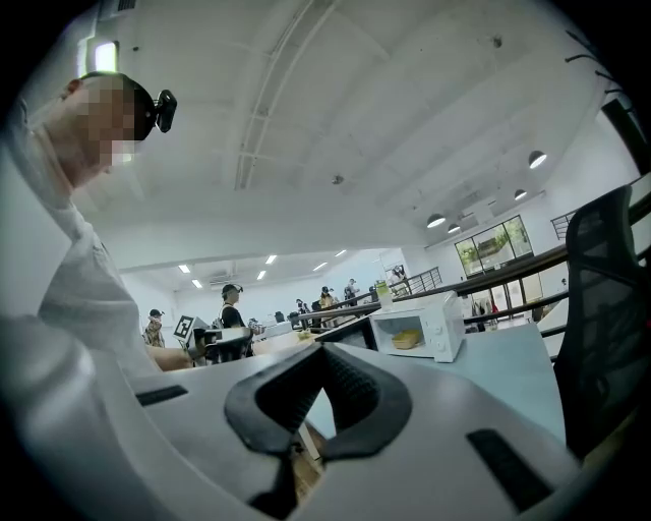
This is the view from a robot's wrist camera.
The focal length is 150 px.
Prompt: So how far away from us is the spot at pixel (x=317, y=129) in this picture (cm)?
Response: 201.8 cm

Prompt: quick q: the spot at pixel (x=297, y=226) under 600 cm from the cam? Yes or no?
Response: Yes

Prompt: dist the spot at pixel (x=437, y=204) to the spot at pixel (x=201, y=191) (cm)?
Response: 693.3 cm

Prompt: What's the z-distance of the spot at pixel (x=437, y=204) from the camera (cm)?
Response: 476.4 cm

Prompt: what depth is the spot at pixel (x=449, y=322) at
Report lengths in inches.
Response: 19.1 in

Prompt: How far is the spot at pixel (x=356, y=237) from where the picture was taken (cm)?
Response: 387.5 cm

